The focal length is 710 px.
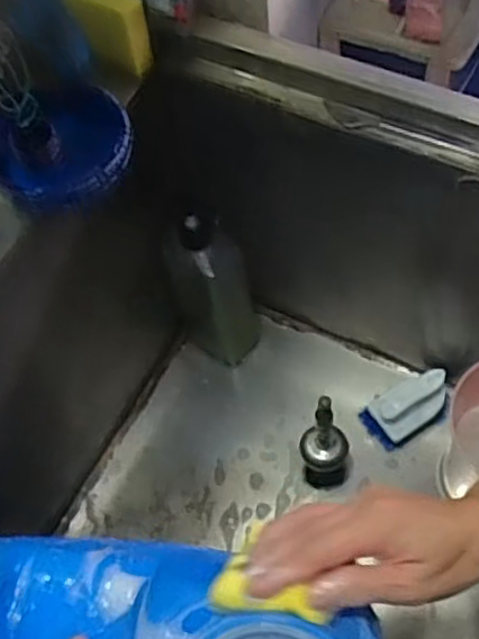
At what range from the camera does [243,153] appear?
70.8cm

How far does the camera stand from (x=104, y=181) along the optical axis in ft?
1.939

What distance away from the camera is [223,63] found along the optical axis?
65.2 centimetres

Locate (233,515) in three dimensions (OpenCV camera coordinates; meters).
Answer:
(-0.006, 0.234, 0.842)

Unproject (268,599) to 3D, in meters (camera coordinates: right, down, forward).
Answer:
(0.017, 0.159, 0.398)

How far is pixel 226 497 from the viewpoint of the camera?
2.796ft

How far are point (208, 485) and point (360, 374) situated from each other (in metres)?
0.241

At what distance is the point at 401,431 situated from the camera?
0.838m

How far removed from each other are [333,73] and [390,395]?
38.3 centimetres

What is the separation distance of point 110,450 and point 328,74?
0.525m

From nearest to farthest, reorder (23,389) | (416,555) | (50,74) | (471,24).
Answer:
(416,555)
(50,74)
(471,24)
(23,389)

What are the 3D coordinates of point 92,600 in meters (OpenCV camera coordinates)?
(-0.094, 0.182, 0.464)

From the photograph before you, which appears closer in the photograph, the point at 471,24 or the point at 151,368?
the point at 471,24

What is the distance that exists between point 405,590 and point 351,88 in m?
0.416

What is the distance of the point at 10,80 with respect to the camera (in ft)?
1.842

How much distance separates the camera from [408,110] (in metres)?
0.604

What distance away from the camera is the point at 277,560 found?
1.331 ft

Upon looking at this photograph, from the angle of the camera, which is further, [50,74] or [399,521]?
[50,74]

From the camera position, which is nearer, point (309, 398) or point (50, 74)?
point (50, 74)

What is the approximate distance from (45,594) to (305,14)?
1.886ft

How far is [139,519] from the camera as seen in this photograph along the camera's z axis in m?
0.854

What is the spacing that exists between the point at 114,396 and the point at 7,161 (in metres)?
0.372

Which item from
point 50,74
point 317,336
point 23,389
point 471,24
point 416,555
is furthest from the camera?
point 317,336
